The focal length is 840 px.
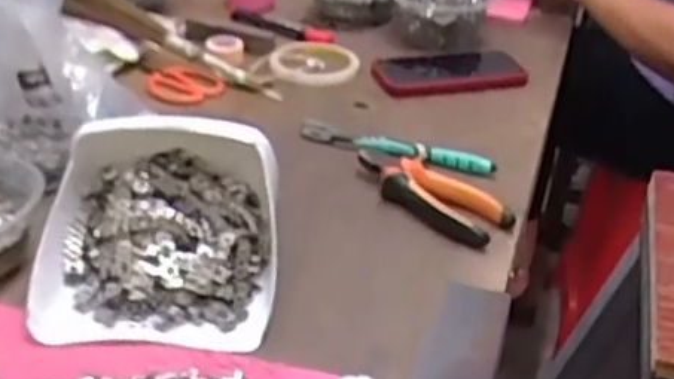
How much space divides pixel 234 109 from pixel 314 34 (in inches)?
7.08

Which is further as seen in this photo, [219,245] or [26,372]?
[219,245]

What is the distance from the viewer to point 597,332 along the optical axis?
0.898 m

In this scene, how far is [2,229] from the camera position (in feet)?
2.031

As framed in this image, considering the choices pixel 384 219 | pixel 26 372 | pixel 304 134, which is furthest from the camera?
pixel 304 134

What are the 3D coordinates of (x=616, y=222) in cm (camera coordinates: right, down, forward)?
(46.4, 5.4, 135.5)

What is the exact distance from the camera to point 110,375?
52.0 cm

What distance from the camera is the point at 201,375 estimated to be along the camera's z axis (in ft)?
1.696

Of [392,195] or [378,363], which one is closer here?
[378,363]

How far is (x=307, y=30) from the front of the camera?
101.8 cm

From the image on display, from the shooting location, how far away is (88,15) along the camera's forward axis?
3.065 feet

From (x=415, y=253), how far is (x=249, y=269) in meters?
0.129

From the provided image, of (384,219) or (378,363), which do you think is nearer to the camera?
(378,363)

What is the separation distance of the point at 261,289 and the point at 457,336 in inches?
5.56

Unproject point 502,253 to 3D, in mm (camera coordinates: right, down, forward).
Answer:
(130, 50, 651)

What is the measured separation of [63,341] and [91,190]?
0.139m

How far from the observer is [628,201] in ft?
4.323

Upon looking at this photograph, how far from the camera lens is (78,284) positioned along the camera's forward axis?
1.917 feet

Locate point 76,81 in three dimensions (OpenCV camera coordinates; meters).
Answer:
(-0.218, -0.092, 0.749)

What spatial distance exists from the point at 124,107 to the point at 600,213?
2.846ft

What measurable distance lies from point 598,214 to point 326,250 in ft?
2.860

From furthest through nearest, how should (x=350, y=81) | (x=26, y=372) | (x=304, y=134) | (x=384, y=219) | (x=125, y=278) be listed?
(x=350, y=81), (x=304, y=134), (x=384, y=219), (x=125, y=278), (x=26, y=372)

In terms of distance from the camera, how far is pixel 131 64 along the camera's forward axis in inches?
36.17
